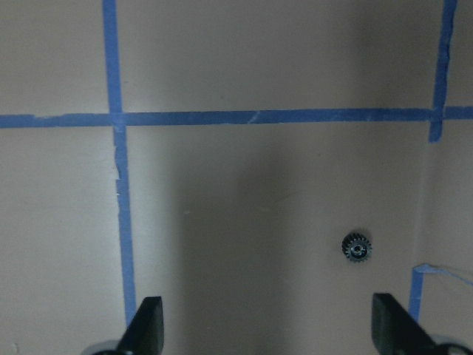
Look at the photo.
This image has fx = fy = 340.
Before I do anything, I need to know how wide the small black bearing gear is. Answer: Roughly 26 millimetres.
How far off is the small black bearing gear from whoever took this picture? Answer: Roughly 279 millimetres.
